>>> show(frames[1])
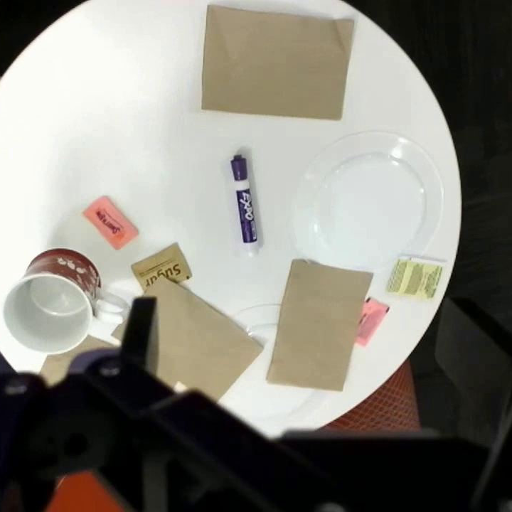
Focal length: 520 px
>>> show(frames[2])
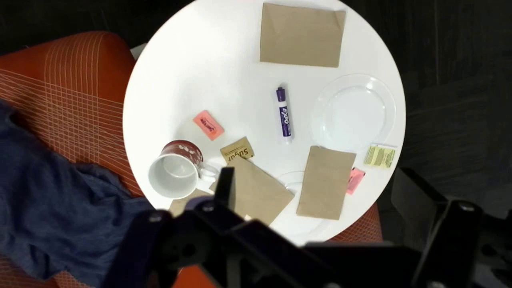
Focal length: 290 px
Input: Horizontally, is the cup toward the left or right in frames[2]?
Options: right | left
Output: left
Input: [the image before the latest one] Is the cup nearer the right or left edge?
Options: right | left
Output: left
